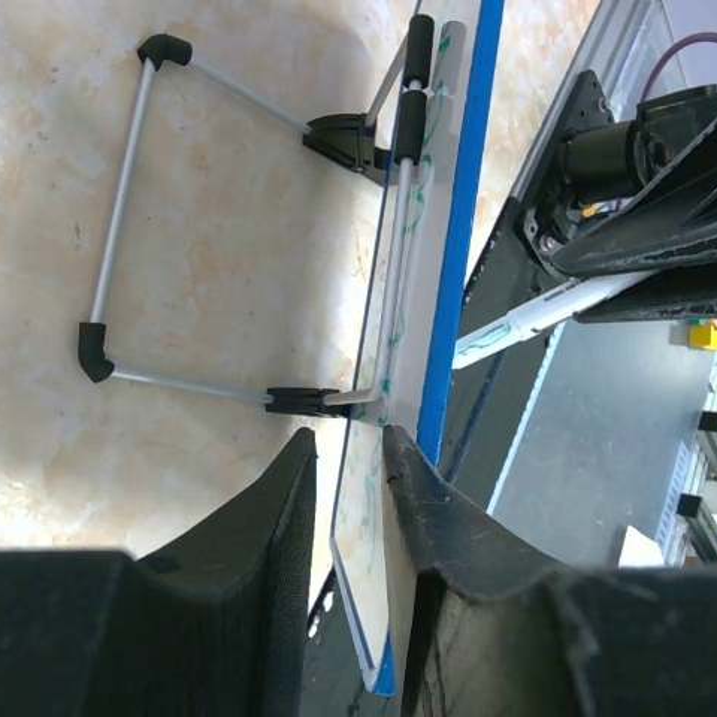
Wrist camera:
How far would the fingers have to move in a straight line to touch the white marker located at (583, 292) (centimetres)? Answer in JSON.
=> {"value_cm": 8.8}
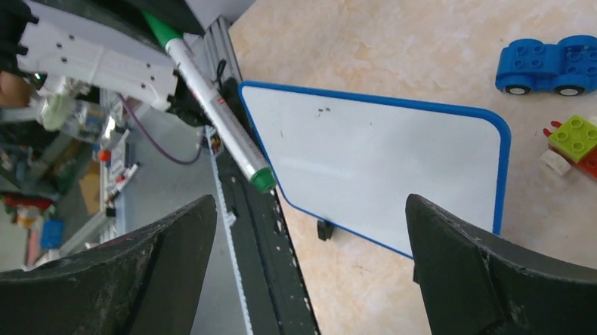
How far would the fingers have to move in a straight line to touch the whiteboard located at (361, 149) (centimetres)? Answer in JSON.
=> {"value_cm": 17.8}
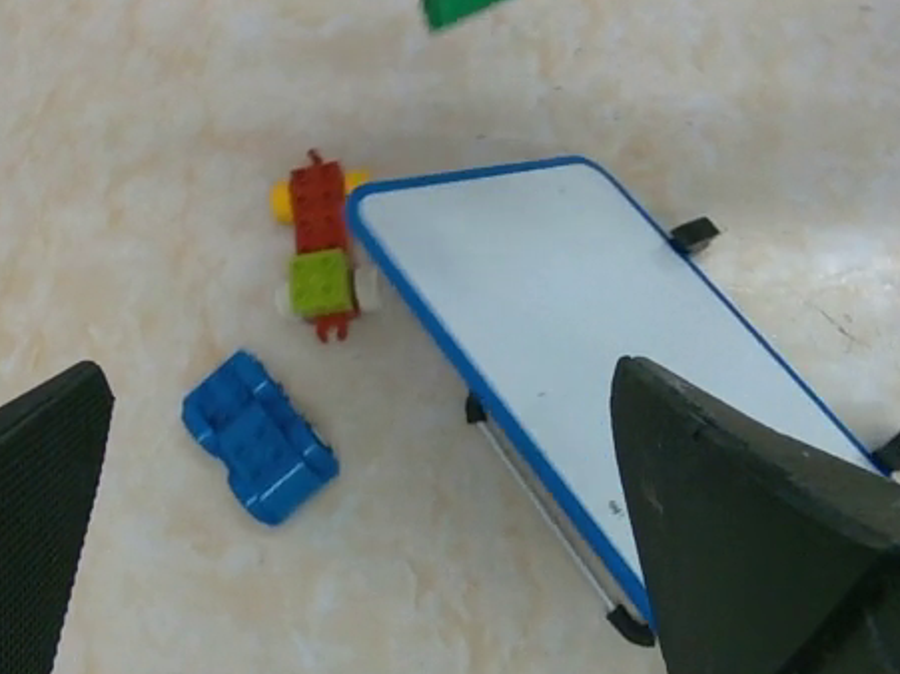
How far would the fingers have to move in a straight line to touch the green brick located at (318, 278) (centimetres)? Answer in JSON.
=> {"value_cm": 34.1}
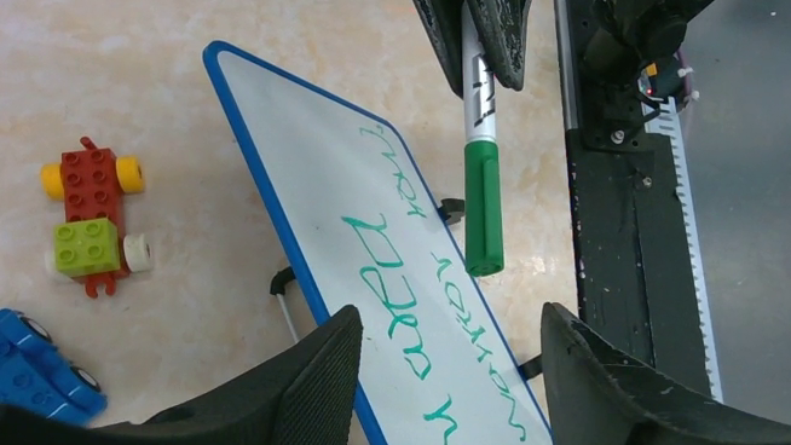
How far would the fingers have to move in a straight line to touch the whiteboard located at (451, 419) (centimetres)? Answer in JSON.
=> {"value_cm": 14.9}
